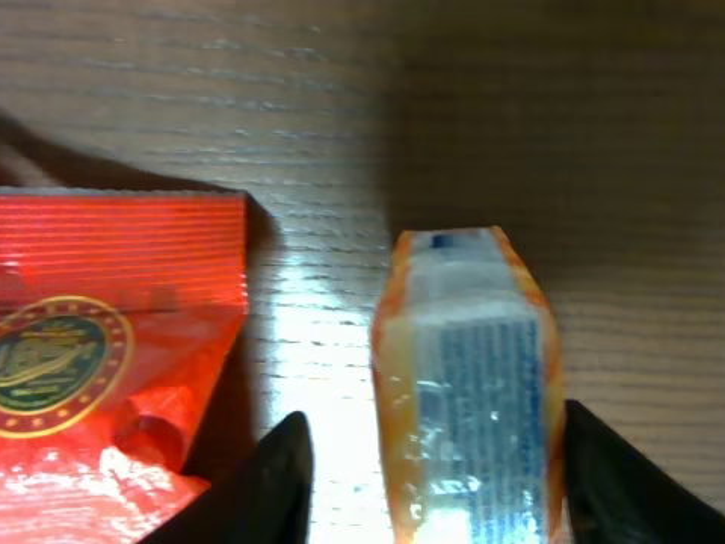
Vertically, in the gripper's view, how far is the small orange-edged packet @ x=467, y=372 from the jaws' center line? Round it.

Up by 3 cm

